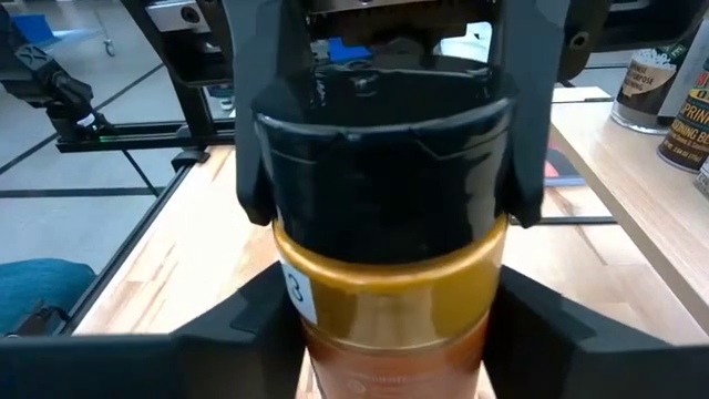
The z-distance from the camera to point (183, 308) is 14.5 inches.
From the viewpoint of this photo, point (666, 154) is 10.3 inches away.
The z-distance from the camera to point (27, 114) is 116.3 inches.
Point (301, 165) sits 2.1 inches from the camera.
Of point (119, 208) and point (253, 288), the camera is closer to point (253, 288).
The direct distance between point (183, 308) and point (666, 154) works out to 17.4 inches.
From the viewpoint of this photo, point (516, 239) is 16.3 inches away.
